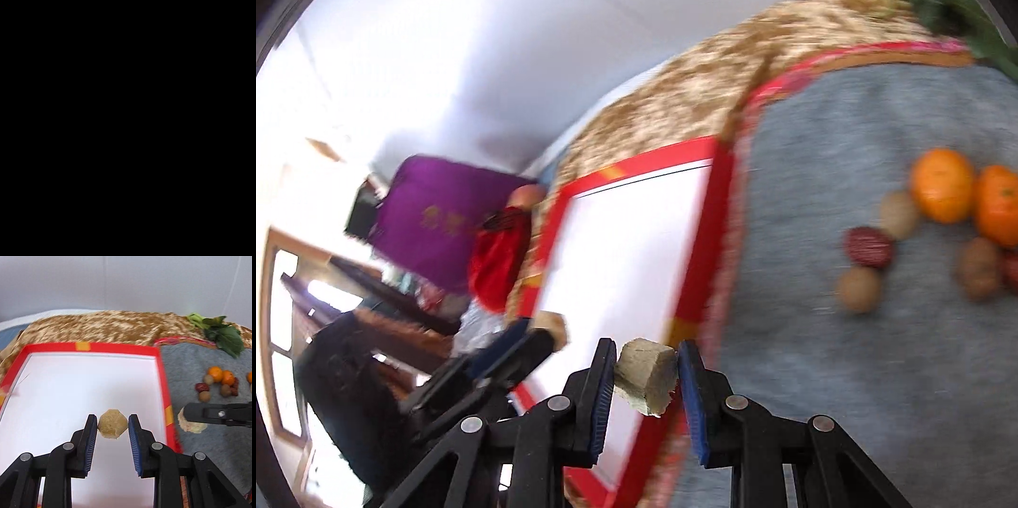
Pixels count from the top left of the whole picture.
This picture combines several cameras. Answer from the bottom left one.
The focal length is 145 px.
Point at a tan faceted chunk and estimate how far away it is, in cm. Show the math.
Pixel: (112, 424)
Opposite edges: (102, 414), (121, 434)
Size in pixels = √((121 - 102)² + (434 - 414)²) = 28 px
Physical size ≈ 2.4 cm
Depth = focal length × physical size / size in pixels = 145 × 2.4 / 28 = 12.4 cm
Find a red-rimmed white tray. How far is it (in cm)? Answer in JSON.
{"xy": [93, 350], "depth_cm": 26.1}
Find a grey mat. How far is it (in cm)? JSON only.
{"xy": [220, 438], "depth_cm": 17.3}
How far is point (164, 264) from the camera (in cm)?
25.7
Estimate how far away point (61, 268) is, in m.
0.269
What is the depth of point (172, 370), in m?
0.250
